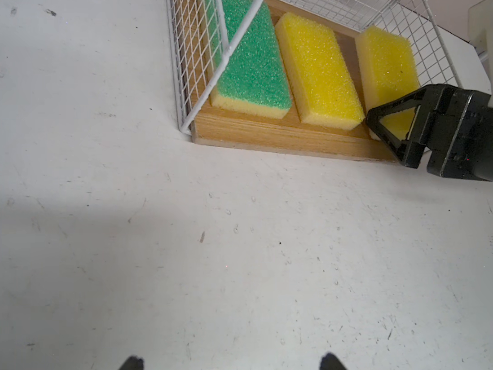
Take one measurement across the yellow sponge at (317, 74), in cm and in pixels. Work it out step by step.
Physical size ≈ 12.0 cm
Edge pixels: (298, 15), (335, 128)
Size in the image = √((335 − 298)² + (128 − 15)²) = 119 px
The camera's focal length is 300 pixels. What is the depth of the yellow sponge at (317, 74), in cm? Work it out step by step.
Distance = focal length × physical size / size in the image = 300 × 12.0 / 119 = 30.3 cm
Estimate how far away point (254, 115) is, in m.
0.262
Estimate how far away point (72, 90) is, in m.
0.213
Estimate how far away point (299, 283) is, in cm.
24.4
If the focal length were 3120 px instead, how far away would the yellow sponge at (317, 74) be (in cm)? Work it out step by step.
Distance = focal length × physical size / size in the image = 3120 × 12.0 / 119 = 314.6 cm
